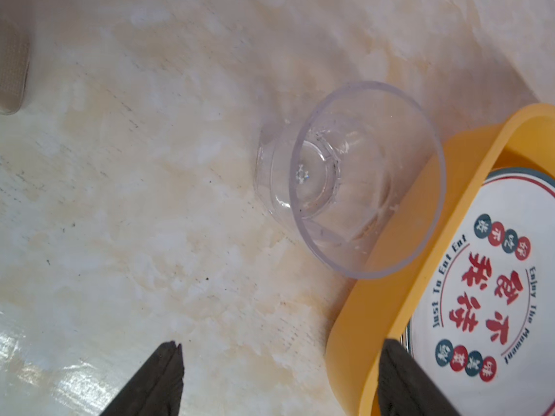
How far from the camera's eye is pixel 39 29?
17.0 cm

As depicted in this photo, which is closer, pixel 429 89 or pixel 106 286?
pixel 106 286

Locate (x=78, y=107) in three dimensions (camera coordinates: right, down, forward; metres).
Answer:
(-0.114, -0.054, 0.181)

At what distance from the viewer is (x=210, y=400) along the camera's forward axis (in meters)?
0.228

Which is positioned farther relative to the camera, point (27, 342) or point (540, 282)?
point (540, 282)

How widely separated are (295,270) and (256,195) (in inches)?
2.29

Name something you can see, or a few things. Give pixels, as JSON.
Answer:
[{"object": "clear plastic cup", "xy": [351, 180]}, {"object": "bin wall", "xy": [375, 353]}]

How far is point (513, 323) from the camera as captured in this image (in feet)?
0.916

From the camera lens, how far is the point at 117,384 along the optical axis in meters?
0.206

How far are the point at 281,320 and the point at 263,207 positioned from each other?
3.02 inches

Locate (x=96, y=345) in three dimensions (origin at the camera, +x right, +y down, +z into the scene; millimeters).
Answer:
(-107, 75, 199)

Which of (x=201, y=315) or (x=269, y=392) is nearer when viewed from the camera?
(x=201, y=315)

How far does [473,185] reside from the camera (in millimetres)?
192

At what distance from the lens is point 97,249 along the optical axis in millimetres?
194

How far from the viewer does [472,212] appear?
0.253 meters

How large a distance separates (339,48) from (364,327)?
7.03 inches

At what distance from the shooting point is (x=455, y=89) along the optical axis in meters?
0.273

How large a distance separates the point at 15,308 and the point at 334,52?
248mm
